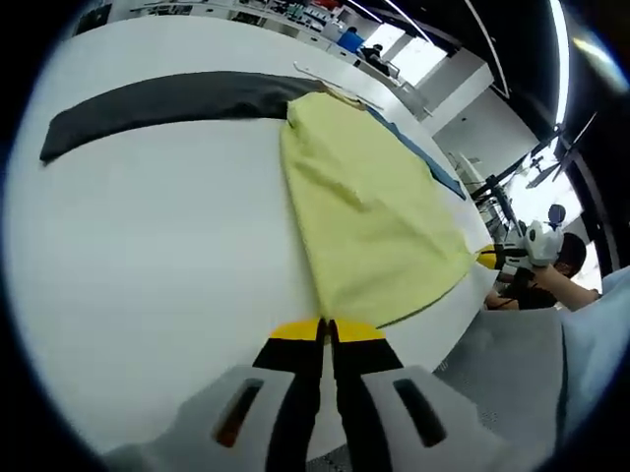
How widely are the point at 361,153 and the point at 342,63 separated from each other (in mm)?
805

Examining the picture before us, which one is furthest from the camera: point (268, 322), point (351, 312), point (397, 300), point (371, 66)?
point (371, 66)

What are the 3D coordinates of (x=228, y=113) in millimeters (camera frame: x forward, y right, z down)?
(172, -98, -120)

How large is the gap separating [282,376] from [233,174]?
13.9cm

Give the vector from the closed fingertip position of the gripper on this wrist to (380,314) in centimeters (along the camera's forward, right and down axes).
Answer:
(2.4, 4.6, 1.5)

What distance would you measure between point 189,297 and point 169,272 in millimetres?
18

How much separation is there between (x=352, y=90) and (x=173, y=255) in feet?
1.831

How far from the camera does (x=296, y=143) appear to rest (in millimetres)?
202

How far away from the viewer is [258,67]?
27.2 cm

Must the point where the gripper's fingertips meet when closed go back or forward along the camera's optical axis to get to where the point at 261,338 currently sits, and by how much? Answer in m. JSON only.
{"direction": "back", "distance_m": 0.021}

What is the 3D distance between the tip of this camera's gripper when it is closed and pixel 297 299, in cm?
1.6

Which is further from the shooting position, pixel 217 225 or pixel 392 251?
pixel 392 251

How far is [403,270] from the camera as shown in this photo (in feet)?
0.605

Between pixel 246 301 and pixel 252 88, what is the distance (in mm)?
257

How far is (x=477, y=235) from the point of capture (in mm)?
471

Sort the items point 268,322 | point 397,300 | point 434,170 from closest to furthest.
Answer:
point 268,322, point 397,300, point 434,170

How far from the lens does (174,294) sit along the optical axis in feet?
0.287

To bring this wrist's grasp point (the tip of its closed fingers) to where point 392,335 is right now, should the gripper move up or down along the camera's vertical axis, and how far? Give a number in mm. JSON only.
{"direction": "down", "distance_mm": 39}

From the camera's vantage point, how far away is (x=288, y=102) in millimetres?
234

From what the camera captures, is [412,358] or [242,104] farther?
[242,104]

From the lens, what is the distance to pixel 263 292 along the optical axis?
11.8 cm

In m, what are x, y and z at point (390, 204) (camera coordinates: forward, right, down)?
(0.217, 0.071, -0.029)

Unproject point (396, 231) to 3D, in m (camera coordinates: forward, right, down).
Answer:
(0.204, 0.073, 0.001)

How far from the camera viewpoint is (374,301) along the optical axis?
150 millimetres

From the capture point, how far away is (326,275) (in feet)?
0.459

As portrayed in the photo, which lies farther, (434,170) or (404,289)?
(434,170)

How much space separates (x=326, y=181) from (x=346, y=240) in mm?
56
